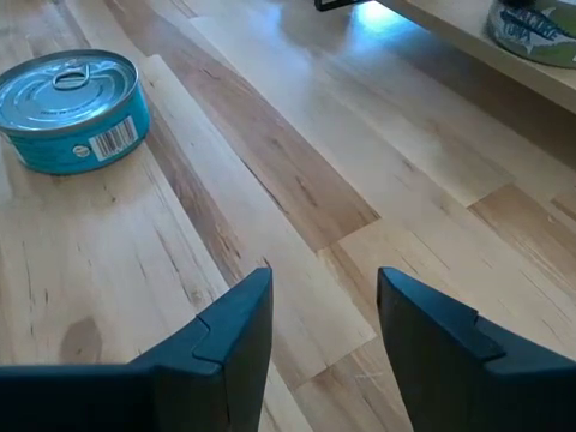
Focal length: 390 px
required lateral move for the teal tin at 64,106:
Left.
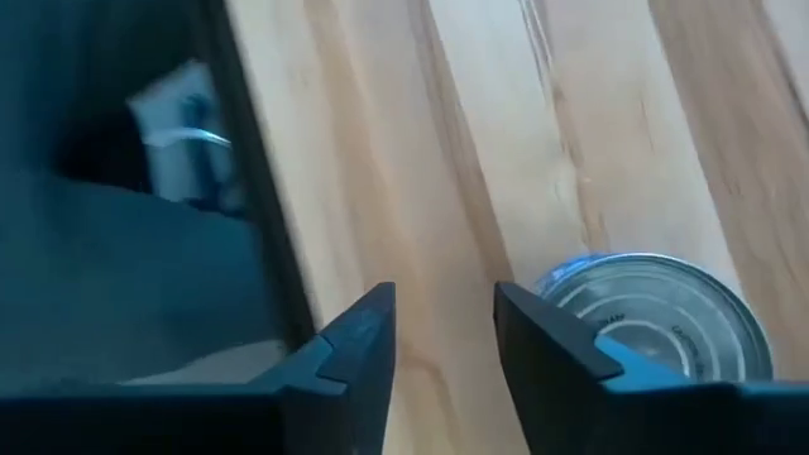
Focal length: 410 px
required lateral move for the silver-lidded tin at 723,345:
Right.
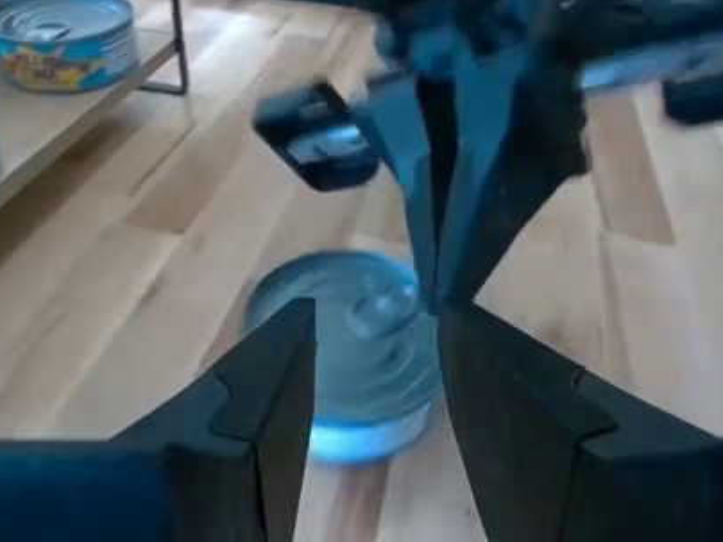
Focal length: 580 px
required lateral move for the blue-labelled tin at 63,34:
Left.
